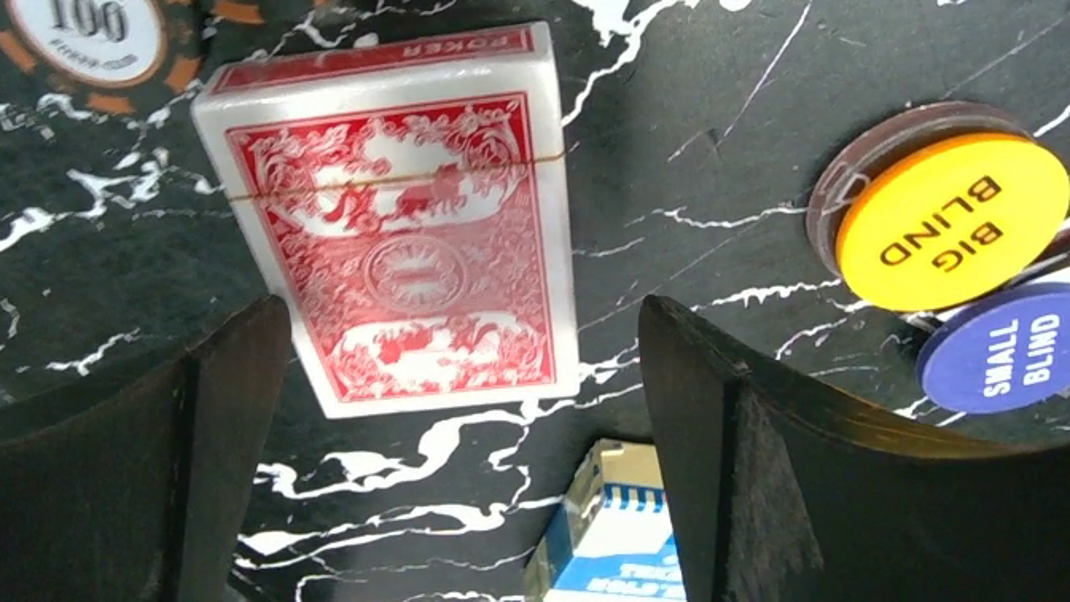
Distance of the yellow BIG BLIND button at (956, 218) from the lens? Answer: 15.1cm
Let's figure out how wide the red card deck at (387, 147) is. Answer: 6.4cm
